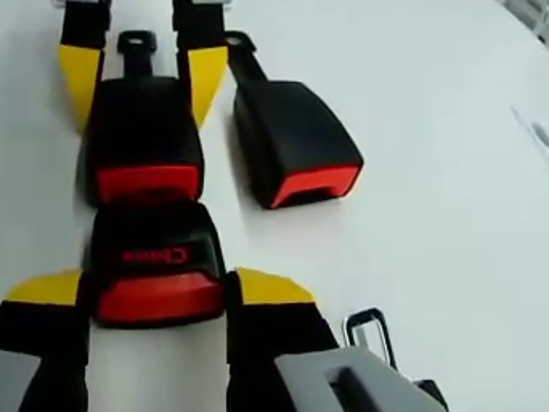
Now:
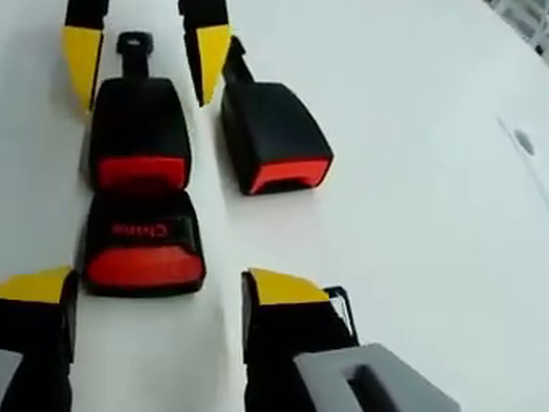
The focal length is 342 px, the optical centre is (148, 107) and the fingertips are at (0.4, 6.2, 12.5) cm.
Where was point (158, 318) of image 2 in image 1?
[177, 349]
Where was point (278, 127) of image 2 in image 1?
[301, 131]
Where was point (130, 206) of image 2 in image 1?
[138, 221]
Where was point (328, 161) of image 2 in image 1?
[357, 168]
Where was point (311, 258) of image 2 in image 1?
[340, 275]
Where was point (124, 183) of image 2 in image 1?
[129, 196]
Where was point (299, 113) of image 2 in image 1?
[323, 114]
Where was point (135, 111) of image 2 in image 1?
[138, 114]
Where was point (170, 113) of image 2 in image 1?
[178, 114]
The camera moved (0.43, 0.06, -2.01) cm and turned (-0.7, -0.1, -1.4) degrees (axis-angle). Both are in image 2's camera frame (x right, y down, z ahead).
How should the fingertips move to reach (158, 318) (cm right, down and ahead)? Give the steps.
In image 1: (177, 349)
Lens distortion: too large to triangulate
Depth by eye ≈ 13.0 cm
Right of the camera ≈ 0.4 cm
Down from the camera ≈ 9.3 cm
From the fingertips = (right, down, depth) - fingertips = (0.4, 9.3, 13.0) - (0.4, 6.2, 12.5) = (0.0, 3.1, 0.5) cm
Between the fingers? no
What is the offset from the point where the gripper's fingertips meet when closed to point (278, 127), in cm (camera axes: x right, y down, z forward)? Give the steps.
In image 1: (301, 131)
Lens distortion: too large to triangulate
Depth by eye ≈ 17.4 cm
Right of the camera ≈ 7.0 cm
Down from the camera ≈ 1.1 cm
From the fingertips = (right, down, depth) - fingertips = (7.0, 1.1, 17.4) - (0.4, 6.2, 12.5) = (6.6, -5.1, 4.9) cm
Between the fingers? no
